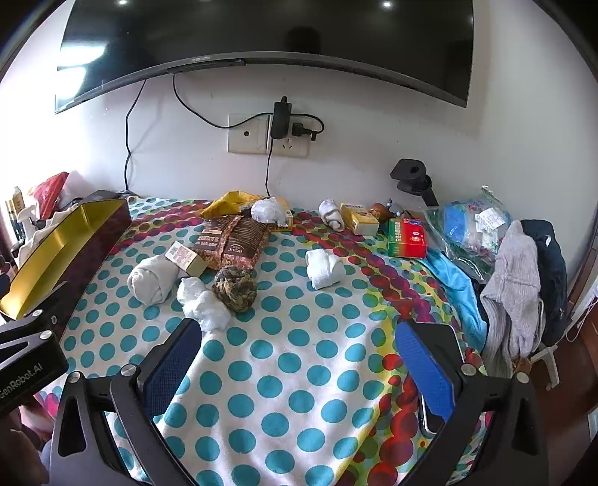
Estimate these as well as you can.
Query: I'd like to know how much farther the surface at <430, 203> is than the dark phone-like slab located at <430, 423> from where the camera is. Report lengths in m.
Result: 0.289 m
Query: I'd like to know how much farther the surface at <280, 176> is than the surface at <124, 313> from where the camera is. Report lengths in m.
Result: 0.249 m
Query: I'd like to know how much farther the surface at <467, 148> is than the surface at <244, 310> from where the camera is. Report lengths in m.
Result: 0.141 m
Query: I'd like to know how much farther the surface at <164, 212> is than the surface at <227, 201> from where the camera is. Report lengths in m.
Result: 0.069 m
Query: Distance, the dark phone-like slab located at <430, 423> to the surface at <164, 212>? Report lengths in m.
Result: 0.581 m
Query: Checking: how far is the surface at <467, 148> from the surface at <280, 176>? Report lengths in m.
Result: 0.464 m
